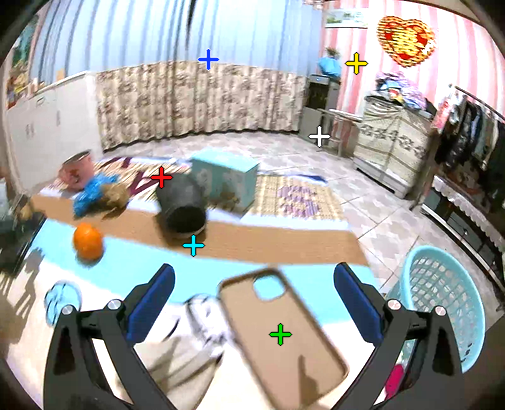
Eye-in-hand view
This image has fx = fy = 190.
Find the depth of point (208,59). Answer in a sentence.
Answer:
The distance from the camera to point (208,59) is 1.78 meters.
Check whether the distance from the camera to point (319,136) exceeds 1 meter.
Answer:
yes
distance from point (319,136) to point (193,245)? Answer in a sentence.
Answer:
A string stretched from point (319,136) to point (193,245) would measure 2.75 meters.
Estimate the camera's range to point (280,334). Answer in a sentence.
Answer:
The z-distance from the camera to point (280,334) is 0.15 meters.
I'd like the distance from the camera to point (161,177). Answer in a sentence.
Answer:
In this image, the depth of point (161,177) is roughly 0.37 meters.
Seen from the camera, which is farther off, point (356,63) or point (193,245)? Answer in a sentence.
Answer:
Comparing point (356,63) with point (193,245), the object at greater depth is point (356,63).
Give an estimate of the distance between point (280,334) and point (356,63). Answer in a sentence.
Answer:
The segment joining point (280,334) and point (356,63) has a length of 3.03 meters.
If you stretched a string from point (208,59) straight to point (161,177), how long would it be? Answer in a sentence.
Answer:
Taking depth into account, point (208,59) and point (161,177) are 2.21 meters apart.
